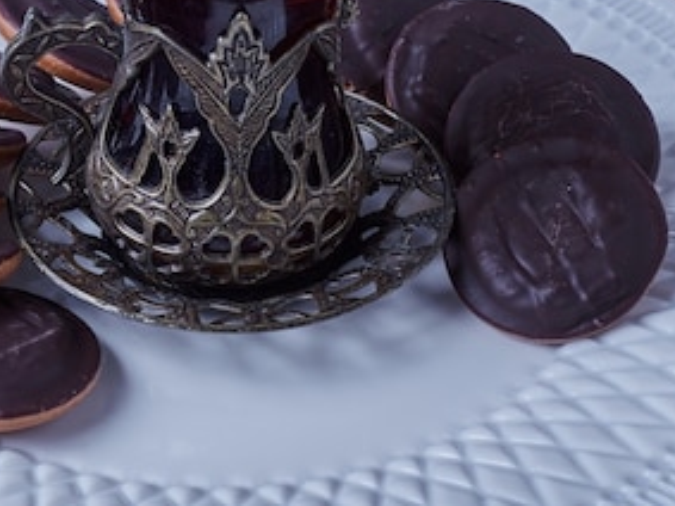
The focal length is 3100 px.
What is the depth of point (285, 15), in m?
0.611
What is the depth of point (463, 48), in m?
0.681
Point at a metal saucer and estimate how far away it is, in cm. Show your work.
Position in the image: (287, 301)
Edge pixels: (29, 254), (449, 225)
Apparent span = sqrt((449 - 29)^2 + (254 - 225)^2) = 421 px
Actual span ≈ 8.7 cm
Depth = focal length * actual span / apparent span = 3100 * 8.7 / 421 = 64.1 cm
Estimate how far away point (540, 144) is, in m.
0.639
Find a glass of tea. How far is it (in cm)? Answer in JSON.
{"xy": [223, 44], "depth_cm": 61.1}
